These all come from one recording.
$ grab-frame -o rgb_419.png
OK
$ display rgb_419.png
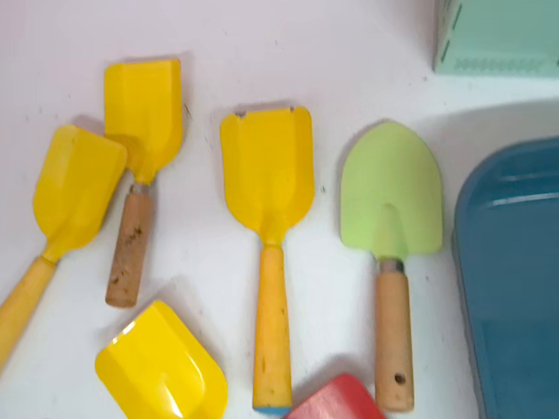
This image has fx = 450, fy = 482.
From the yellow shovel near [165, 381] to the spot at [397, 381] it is 15 centimetres.
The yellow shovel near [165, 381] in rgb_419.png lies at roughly 30 centimetres from the camera.
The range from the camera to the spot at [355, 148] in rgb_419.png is 34 centimetres.
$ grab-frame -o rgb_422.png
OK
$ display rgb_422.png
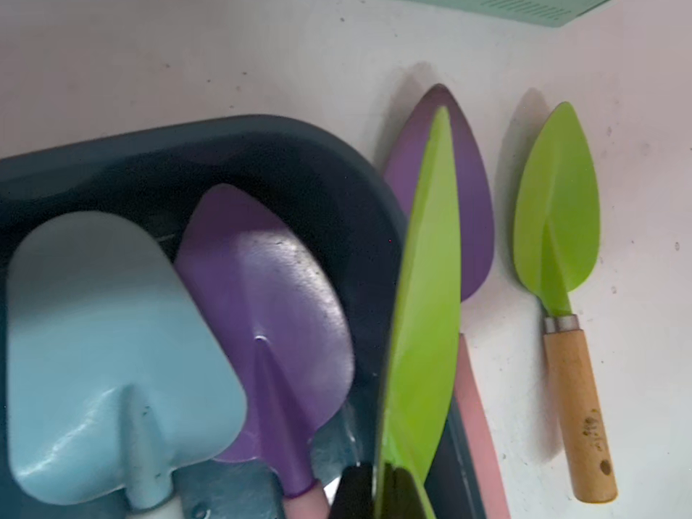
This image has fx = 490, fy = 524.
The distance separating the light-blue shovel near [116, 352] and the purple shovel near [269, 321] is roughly 6 centimetres.
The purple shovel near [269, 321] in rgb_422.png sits 20 centimetres from the camera.
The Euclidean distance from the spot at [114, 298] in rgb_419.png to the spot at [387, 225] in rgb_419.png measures 20 centimetres.
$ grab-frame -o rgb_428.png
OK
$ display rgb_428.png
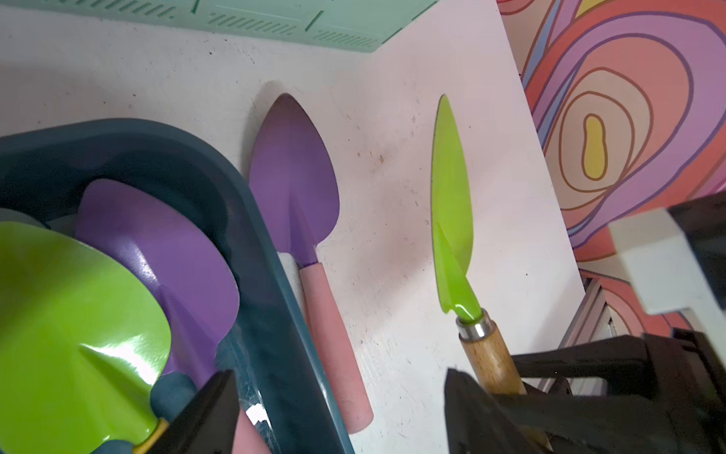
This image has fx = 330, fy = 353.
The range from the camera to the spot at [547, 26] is 49 centimetres.
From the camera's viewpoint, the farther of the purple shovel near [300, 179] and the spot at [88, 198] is the purple shovel near [300, 179].
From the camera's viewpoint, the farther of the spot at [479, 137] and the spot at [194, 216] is the spot at [479, 137].
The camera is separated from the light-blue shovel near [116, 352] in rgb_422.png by 17 centimetres.
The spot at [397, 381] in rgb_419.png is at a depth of 28 centimetres.
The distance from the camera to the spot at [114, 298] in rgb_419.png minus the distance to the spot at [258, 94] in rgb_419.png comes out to -6 centimetres.
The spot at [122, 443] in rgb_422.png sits 18 centimetres from the camera.
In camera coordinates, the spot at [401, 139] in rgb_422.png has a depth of 22 centimetres.
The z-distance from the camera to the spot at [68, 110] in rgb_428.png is 16 centimetres.
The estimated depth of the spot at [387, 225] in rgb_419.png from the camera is 33 centimetres.
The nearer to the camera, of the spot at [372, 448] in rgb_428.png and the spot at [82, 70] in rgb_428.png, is the spot at [82, 70] in rgb_428.png.
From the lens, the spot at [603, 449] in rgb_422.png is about 25 centimetres away.
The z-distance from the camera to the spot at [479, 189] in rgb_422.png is 25 centimetres.
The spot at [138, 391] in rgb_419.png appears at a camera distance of 30 centimetres.
